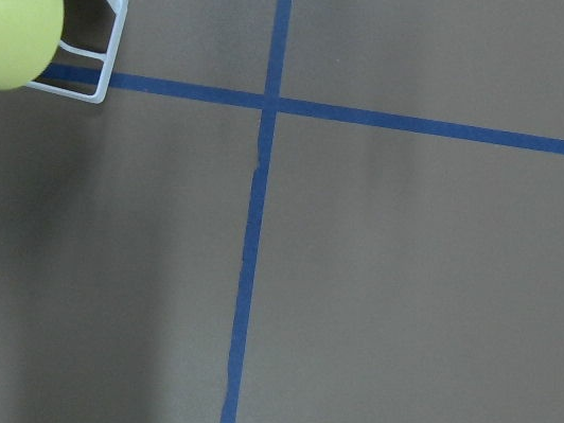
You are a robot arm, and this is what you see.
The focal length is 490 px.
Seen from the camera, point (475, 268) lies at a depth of 14in.
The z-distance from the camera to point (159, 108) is 13in.
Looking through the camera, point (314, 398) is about 13in away.
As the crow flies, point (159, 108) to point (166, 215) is 3in.
